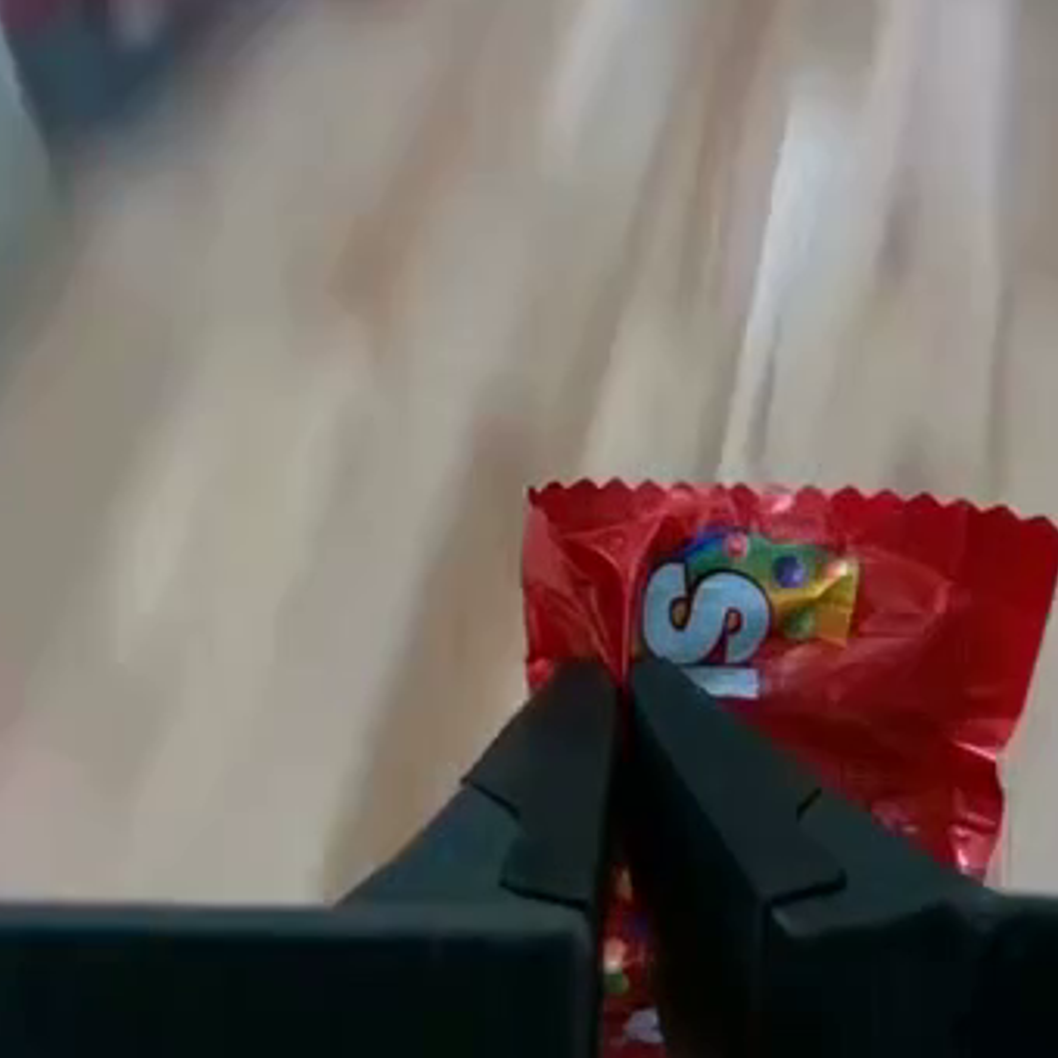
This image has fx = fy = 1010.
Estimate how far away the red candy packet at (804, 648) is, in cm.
11.6
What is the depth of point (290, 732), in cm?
30.9
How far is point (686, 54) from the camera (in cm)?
46.6
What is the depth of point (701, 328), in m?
0.384
